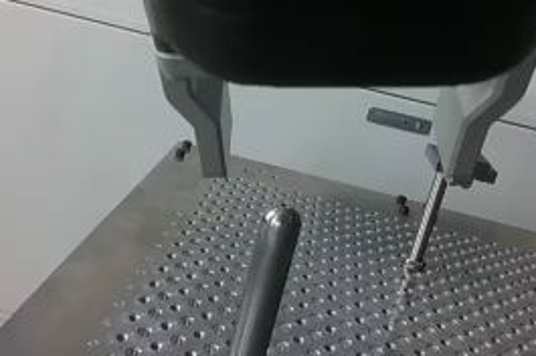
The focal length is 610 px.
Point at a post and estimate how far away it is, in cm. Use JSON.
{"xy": [270, 276], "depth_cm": 17.8}
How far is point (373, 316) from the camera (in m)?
0.435
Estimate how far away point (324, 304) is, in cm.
43.3
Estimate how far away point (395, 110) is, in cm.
111.7
